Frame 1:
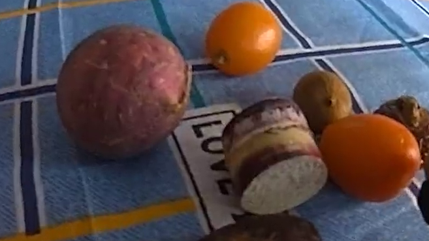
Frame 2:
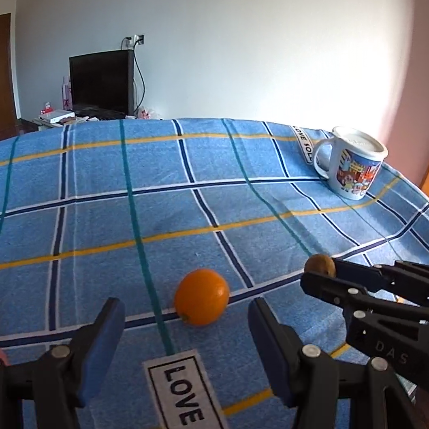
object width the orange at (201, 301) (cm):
3.5
